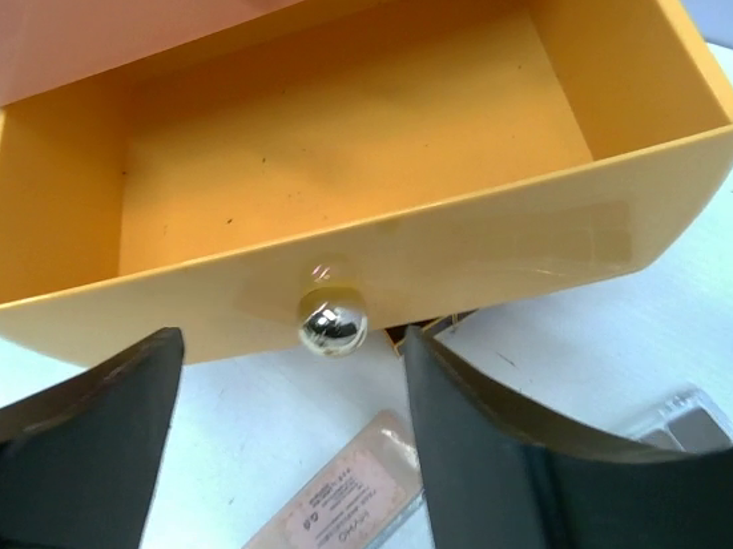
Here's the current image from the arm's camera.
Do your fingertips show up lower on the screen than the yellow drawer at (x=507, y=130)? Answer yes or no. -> yes
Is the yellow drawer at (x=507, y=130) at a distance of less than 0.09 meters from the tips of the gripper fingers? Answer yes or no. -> no
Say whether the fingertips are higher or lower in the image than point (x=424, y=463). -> higher
